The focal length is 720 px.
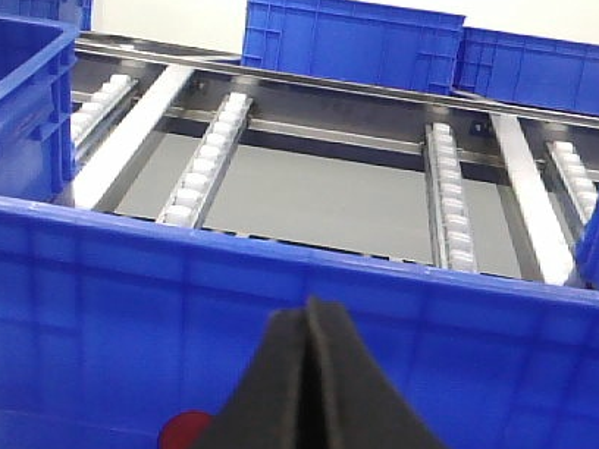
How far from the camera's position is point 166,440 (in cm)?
40.2

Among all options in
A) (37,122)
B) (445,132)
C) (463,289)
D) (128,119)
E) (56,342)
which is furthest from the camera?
(445,132)

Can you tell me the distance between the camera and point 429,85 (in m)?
1.433

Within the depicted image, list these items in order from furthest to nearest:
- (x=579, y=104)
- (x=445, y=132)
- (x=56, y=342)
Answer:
(x=579, y=104) → (x=445, y=132) → (x=56, y=342)

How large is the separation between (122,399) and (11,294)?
0.100m

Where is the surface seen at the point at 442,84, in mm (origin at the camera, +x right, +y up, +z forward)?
(286, 280, 1431)

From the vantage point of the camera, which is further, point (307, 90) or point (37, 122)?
point (307, 90)

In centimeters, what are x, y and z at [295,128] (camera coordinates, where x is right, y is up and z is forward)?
(-0.6, 14.6, 109.2)

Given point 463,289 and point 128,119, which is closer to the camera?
point 463,289

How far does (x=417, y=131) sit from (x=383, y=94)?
76 mm

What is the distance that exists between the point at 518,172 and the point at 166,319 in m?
0.603

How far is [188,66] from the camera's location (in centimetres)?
106.8

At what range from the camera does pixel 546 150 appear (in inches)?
41.56

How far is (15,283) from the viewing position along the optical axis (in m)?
0.443

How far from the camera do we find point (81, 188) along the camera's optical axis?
73.9cm

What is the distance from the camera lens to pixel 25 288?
444 mm

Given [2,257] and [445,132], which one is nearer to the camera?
[2,257]

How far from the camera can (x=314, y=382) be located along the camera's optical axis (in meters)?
0.095

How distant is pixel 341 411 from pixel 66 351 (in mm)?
416

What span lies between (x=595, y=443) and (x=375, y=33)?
1.081m

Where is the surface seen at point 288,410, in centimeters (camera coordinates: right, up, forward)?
(-0.1, -2.1, 8.5)

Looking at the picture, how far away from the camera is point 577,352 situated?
427 millimetres

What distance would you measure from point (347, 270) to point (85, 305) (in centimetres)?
16.2
